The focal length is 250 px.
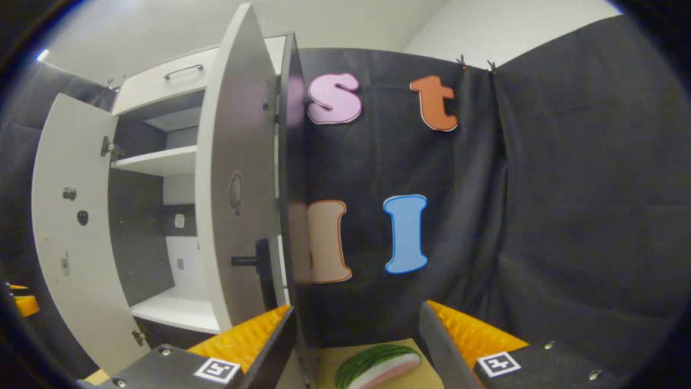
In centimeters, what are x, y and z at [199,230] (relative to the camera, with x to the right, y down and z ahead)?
(-12.0, 3.2, 17.1)

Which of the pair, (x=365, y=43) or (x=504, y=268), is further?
(x=365, y=43)

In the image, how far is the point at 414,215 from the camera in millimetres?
835

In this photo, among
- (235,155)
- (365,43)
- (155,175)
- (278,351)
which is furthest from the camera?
(365,43)

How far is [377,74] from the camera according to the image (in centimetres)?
84.0

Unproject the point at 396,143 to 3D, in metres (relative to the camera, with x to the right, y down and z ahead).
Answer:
(0.182, -0.207, 0.834)

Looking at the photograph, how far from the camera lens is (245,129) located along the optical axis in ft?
0.887

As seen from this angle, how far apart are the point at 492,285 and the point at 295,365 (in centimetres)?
88.6

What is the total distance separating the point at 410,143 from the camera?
0.839 m

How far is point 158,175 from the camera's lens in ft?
2.094

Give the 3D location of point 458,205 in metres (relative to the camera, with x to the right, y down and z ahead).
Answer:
(0.431, 0.042, 0.848)

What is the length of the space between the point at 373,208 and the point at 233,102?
0.658 m

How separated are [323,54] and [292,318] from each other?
39.83 inches

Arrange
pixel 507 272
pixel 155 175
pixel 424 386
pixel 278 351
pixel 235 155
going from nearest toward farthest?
pixel 278 351
pixel 235 155
pixel 424 386
pixel 155 175
pixel 507 272

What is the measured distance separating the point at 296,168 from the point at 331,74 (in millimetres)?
523

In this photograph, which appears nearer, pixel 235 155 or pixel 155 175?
pixel 235 155

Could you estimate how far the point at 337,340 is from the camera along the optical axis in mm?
790

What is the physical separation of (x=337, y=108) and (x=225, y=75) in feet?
2.199

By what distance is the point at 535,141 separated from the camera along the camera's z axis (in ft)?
2.272

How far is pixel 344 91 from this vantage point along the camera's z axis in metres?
0.823

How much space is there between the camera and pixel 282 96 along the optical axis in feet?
1.441

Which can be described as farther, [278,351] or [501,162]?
[501,162]

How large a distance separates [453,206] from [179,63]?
104.2 cm
